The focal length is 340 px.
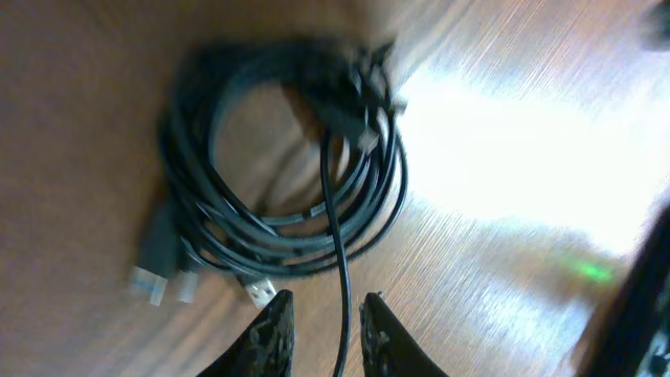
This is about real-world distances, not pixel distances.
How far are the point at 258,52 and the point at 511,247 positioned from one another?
0.688 ft

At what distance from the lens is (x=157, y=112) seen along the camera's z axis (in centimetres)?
13.4

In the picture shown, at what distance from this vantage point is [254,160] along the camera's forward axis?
0.503 feet

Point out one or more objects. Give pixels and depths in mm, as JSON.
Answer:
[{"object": "coil", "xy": [283, 246], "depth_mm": 154}]

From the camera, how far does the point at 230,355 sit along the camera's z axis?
6.3 cm

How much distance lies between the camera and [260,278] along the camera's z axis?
0.509ft

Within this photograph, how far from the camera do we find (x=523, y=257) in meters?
0.248

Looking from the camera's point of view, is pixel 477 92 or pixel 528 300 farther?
pixel 528 300

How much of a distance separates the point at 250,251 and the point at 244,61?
0.082 m

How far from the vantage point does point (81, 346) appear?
13.2 cm

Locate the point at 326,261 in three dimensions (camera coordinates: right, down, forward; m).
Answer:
(-0.005, 0.036, 0.169)

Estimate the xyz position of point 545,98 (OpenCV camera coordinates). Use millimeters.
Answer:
(149, -64, 239)

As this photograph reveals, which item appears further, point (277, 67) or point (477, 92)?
point (477, 92)

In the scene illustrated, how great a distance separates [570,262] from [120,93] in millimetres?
325

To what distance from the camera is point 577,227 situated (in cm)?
27.5

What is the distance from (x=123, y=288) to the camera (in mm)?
136

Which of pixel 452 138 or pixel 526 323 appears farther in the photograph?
pixel 526 323

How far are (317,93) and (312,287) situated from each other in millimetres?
96
